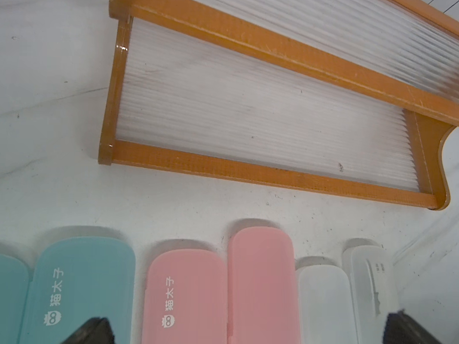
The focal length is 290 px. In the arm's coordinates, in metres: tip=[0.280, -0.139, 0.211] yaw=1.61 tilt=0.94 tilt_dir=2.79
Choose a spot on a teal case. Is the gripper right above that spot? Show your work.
Teal case: pixel (84, 274)
Where the gripper would land: (137, 301)
Offset right in the image ~ -0.046 m
Offset up in the image ~ 0.020 m
Image right, in the arm's axes = (cos(yaw), sin(yaw)) = (cos(1.61), sin(1.61)) = (-0.039, 0.999)
Image up, in the arm's axes = (-sin(yaw), cos(yaw)) = (-0.999, -0.039)
Move = offset right * image right + offset up * image up = -0.046 * (-0.039, 0.999) + 0.020 * (-0.999, -0.039) = (-0.018, -0.047) m
Target = tip + move = (0.280, -0.139) + (-0.018, -0.047) = (0.262, -0.186) m
Length of the move = sqrt((-0.018)**2 + (-0.047)**2) = 0.050 m
Lined up (within 0.02 m)? 0.050 >= 0.02, so no
